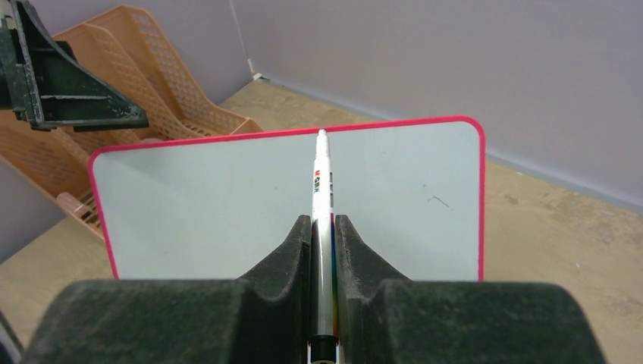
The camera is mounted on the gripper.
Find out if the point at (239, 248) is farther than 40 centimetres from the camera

No

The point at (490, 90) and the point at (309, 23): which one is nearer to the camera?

The point at (490, 90)

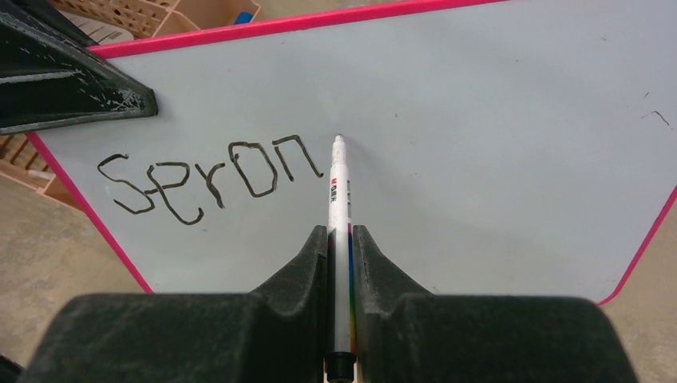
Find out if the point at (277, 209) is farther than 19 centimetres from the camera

Yes

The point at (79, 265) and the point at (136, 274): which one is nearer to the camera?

The point at (136, 274)

